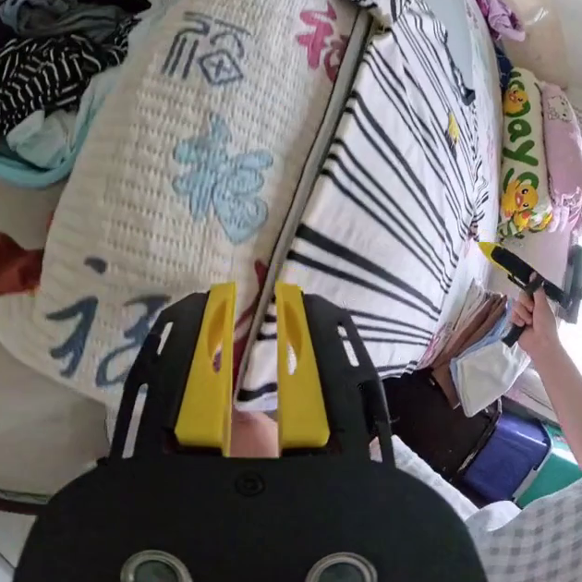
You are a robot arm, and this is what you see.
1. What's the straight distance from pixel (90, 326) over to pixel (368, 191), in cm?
The distance is about 27.4 cm.
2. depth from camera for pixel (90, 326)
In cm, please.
13.8 cm or so.
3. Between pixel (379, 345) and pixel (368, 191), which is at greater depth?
Pixel (379, 345).
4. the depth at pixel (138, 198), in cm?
13.5 cm or so.
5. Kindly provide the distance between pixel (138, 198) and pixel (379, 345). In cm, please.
About 38.3 cm, straight-line.
